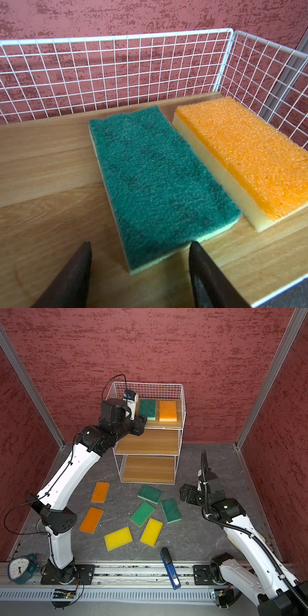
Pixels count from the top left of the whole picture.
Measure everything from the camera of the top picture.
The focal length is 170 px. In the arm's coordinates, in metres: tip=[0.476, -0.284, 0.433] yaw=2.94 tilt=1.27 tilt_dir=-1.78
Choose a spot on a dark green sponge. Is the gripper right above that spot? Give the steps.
Dark green sponge: pixel (152, 176)
Where the gripper would land: (138, 253)
Error right in the image: about 0.008 m
Error up in the image: about 0.040 m
Image right, in the arm's axes = (cos(yaw), sin(yaw)) = (cos(2.94), sin(2.94)) = (-0.980, 0.200)
Image up, in the arm's axes = (-sin(yaw), cos(yaw)) = (-0.200, -0.980)
Move = error right * image right + error up * image up = 0.008 * (-0.980, 0.200) + 0.040 * (-0.200, -0.980) = (-0.016, -0.038) m
Goal = tip + move = (0.476, -0.284) + (-0.016, -0.038) = (0.460, -0.322) m
Distance to move = sqrt((-0.016)^2 + (-0.038)^2) = 0.041 m
Lined up (within 0.02 m)? 0.041 >= 0.02, so no
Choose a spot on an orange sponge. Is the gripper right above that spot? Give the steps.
Orange sponge: pixel (253, 157)
Where the gripper would land: (138, 253)
Error right in the image: about 0.086 m
Error up in the image: about 0.058 m
Image right, in the arm's axes = (cos(yaw), sin(yaw)) = (cos(2.94), sin(2.94)) = (-0.980, 0.200)
Image up, in the arm's axes = (-sin(yaw), cos(yaw)) = (-0.200, -0.980)
Move = error right * image right + error up * image up = 0.086 * (-0.980, 0.200) + 0.058 * (-0.200, -0.980) = (-0.096, -0.040) m
Goal = tip + move = (0.476, -0.284) + (-0.096, -0.040) = (0.380, -0.324) m
Distance to move = sqrt((-0.096)^2 + (-0.040)^2) = 0.104 m
Lined up (within 0.02 m)? 0.104 >= 0.02, so no
